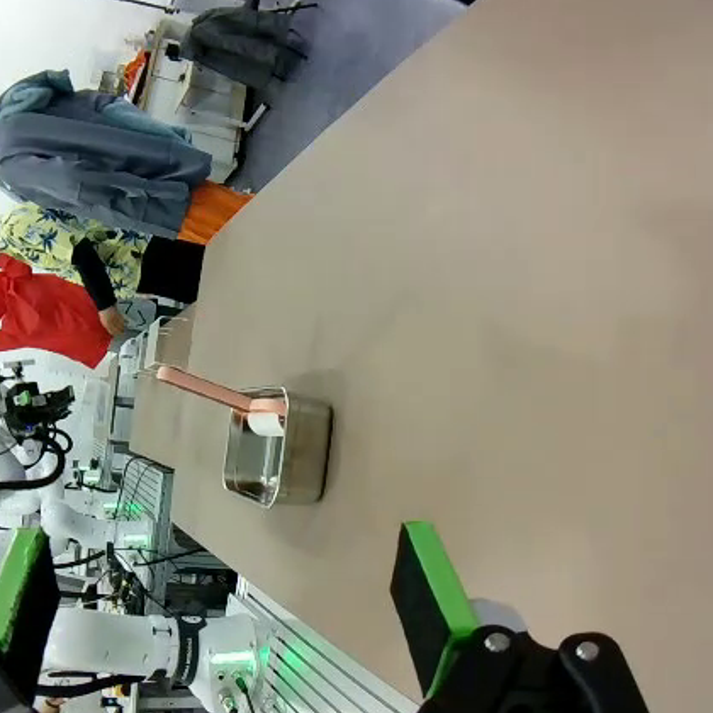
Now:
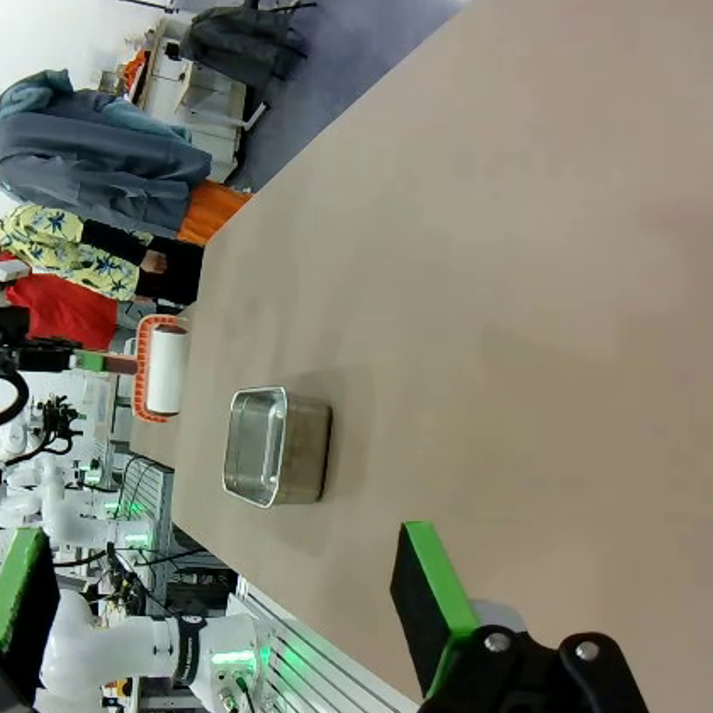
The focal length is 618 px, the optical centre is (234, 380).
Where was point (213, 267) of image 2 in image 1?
[213, 267]
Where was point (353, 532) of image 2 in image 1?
[354, 532]
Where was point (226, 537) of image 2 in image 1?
[226, 537]
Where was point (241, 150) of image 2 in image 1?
[242, 151]
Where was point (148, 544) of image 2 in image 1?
[147, 544]
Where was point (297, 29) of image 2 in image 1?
[298, 30]
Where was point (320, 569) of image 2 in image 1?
[320, 569]
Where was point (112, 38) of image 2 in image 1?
[113, 38]
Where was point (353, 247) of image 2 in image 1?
[354, 247]
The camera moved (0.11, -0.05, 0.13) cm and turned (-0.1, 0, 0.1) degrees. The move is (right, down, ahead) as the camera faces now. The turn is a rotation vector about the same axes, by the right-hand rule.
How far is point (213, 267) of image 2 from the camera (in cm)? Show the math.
Same point in image 1: (213, 267)
Lens distortion: small
Corrected for the turn = (213, 267) rotated by (0.1, 0, -0.1) degrees = (213, 266)
Parallax in y = 266 - 267 = -1 px, too small to triangulate
Depth by eye ~ 120.6 cm
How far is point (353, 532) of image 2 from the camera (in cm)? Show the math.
Same point in image 1: (354, 532)
Lens distortion: small
Corrected for the turn = (354, 532) rotated by (0.1, 0, -0.1) degrees = (354, 531)
Parallax in x = 354 - 353 = 1 px, too small to triangulate
Depth by eye ~ 55.1 cm
